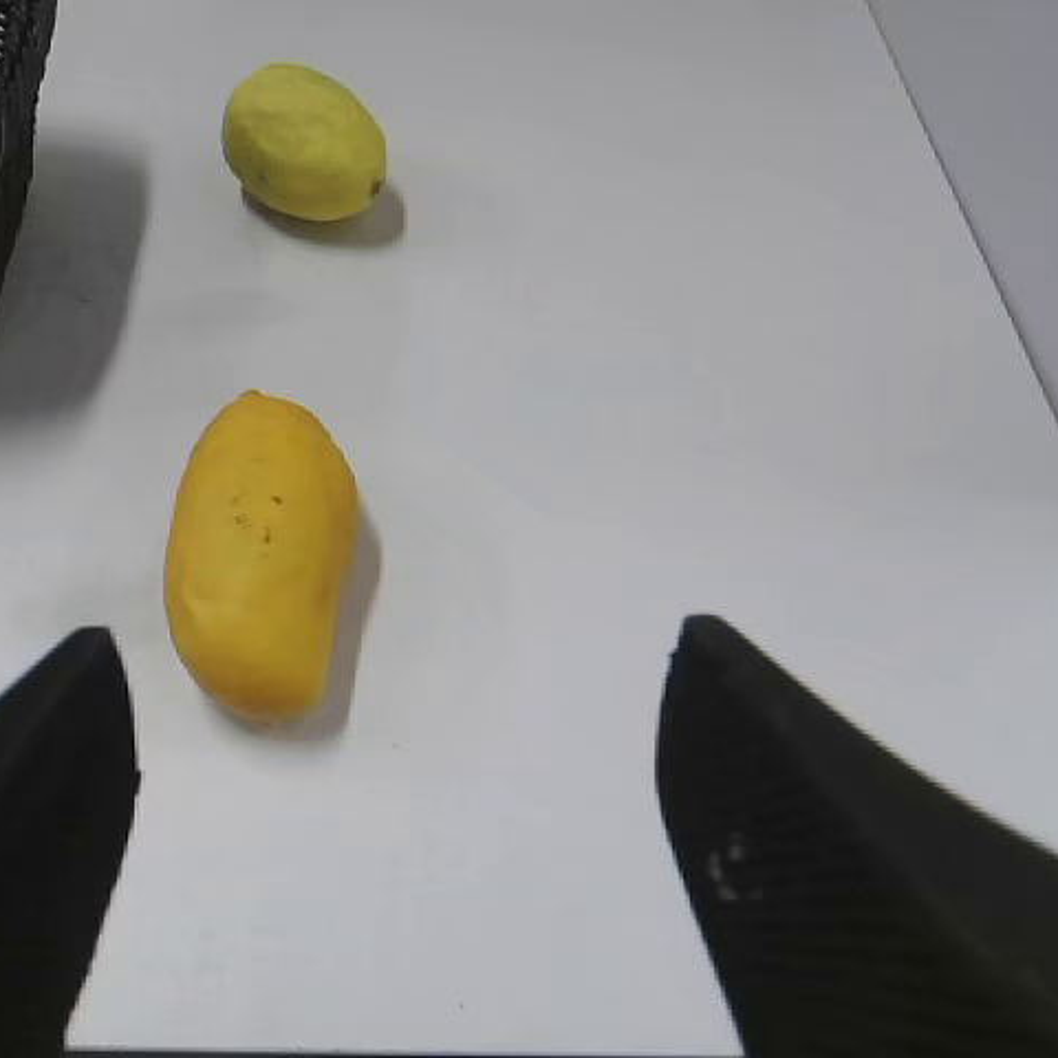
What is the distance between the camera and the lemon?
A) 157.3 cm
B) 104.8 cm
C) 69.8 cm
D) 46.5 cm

D

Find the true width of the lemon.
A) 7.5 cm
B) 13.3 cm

A

